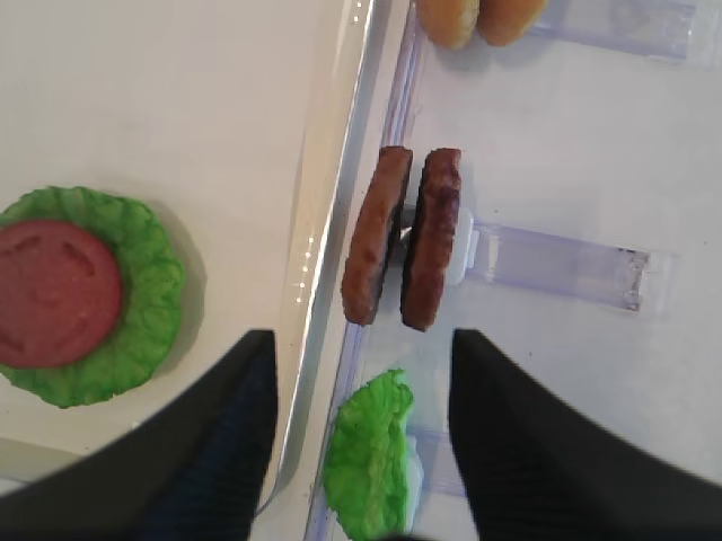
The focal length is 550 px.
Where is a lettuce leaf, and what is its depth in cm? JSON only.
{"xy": [124, 363], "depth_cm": 30.2}
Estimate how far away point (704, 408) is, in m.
0.320
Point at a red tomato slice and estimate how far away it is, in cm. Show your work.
Location: (61, 287)
Opposite edges: (60, 221), (60, 365)
Span in the image = 365 − 221 = 144 px
Actual span ≈ 7.7 cm
Distance = focal length × actual span / span in the image = 550 × 7.7 / 144 = 29.4 cm
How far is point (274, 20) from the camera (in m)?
0.324
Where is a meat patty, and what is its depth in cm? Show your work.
Location: (377, 230)
Opposite edges: (350, 320), (401, 146)
Span in the image = √((401 − 350)² + (320 − 146)²) = 181 px
Actual span ≈ 8.2 cm
Distance = focal length × actual span / span in the image = 550 × 8.2 / 181 = 24.9 cm
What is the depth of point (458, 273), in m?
0.284
